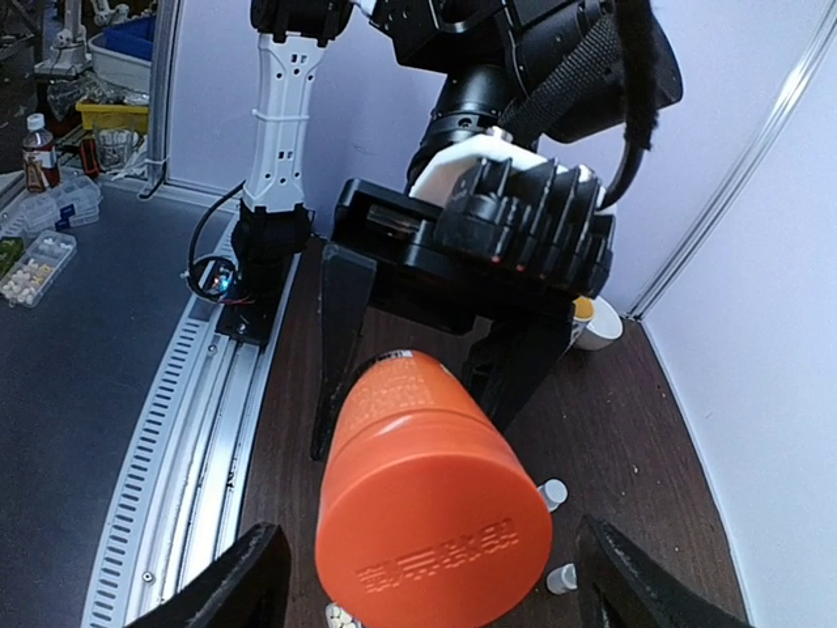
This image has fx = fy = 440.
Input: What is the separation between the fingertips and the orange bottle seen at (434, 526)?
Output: 0.7 inches.
